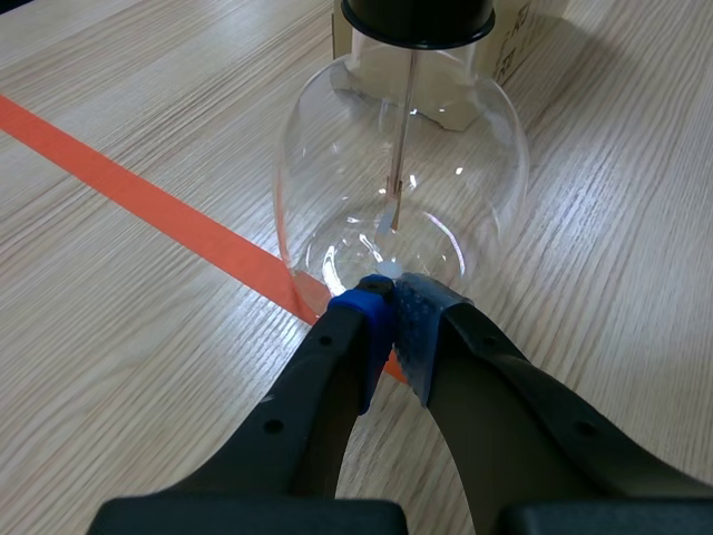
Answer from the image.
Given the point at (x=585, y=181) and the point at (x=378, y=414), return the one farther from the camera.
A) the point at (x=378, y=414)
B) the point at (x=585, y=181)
B
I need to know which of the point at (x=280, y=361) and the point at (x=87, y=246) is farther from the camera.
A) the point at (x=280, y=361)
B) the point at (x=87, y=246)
B
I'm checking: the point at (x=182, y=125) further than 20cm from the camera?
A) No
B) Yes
B
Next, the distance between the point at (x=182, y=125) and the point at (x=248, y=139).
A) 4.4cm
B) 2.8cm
A
